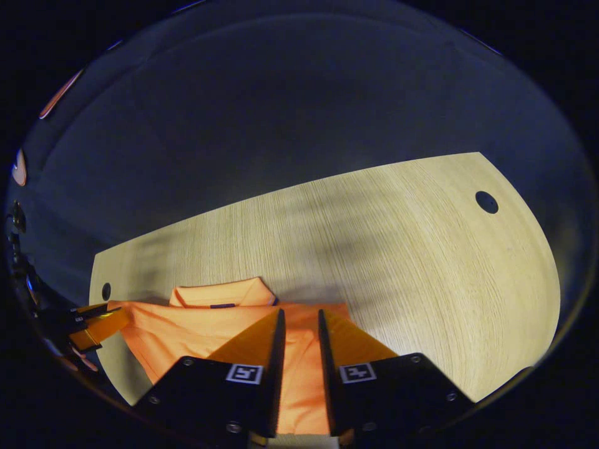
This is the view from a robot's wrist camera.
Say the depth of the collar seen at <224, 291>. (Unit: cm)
roughly 22.9 centimeters
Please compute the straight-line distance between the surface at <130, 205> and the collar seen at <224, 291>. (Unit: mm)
roughly 235 millimeters
